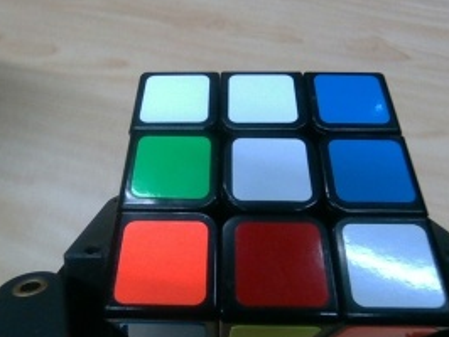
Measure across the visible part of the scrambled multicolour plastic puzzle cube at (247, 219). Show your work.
True span ≈ 5.4 cm
Opposite edges: (119, 219), (427, 219)
Apparent span = 427 - 119 = 308 px
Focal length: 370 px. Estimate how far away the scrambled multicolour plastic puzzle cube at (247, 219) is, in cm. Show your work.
Distance from the camera = focal length * true span / apparent span = 370 * 5.4 / 308 = 6.5 cm
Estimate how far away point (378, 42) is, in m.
0.238
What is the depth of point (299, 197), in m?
0.066
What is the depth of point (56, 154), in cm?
18.4
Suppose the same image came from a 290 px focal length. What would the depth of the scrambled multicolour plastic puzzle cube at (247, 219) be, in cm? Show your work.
Distance from the camera = focal length * true span / apparent span = 290 * 5.4 / 308 = 5.1 cm
